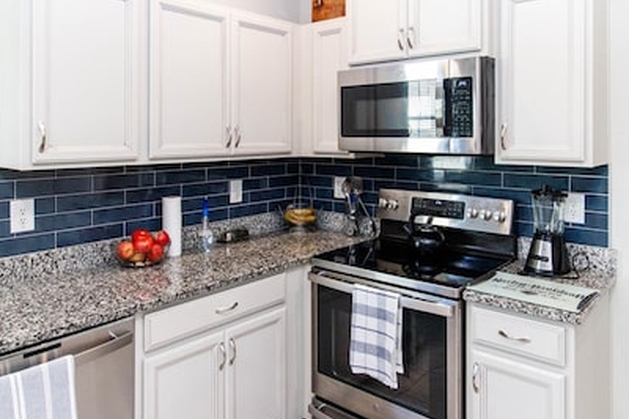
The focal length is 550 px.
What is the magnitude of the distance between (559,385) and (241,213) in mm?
1880

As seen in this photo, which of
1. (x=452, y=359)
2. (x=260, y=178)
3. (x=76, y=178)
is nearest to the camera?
(x=452, y=359)

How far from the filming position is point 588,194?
7.36 ft

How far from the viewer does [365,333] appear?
2.20 metres

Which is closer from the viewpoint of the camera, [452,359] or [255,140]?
[452,359]

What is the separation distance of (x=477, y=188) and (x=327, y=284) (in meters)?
0.84

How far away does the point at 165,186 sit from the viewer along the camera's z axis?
272 centimetres

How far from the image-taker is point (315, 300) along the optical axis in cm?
253

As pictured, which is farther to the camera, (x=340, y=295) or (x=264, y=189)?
(x=264, y=189)

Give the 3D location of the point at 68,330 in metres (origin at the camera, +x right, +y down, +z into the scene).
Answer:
(-0.73, 0.36, 1.66)

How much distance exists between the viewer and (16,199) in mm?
2195

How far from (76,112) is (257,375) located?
1.27 meters

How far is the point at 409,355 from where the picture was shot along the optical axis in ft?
7.00

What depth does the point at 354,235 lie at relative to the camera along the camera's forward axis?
3.05 m

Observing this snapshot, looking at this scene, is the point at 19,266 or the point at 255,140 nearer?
the point at 19,266

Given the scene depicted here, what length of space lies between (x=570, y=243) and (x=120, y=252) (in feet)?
6.27

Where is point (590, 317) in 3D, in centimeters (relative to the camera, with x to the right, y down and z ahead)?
(99, 39, 193)

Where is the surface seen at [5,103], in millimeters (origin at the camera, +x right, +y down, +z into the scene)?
(-1121, -384, 2054)

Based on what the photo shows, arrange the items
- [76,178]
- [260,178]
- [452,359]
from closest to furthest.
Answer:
[452,359], [76,178], [260,178]

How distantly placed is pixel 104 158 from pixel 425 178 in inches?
59.1

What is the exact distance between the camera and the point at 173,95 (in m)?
2.38

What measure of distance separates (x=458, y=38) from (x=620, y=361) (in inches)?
58.3

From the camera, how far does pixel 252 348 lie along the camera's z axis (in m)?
2.33
